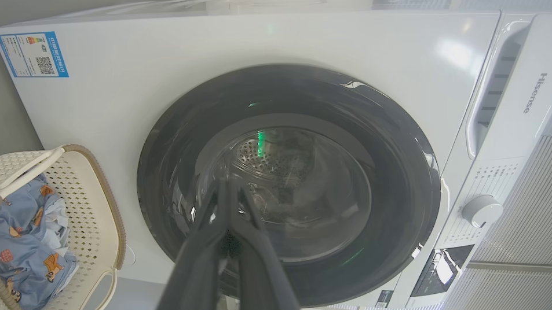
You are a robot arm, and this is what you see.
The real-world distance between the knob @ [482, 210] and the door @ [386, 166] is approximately 17.6 cm.
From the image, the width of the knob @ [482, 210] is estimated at 5.0 cm.
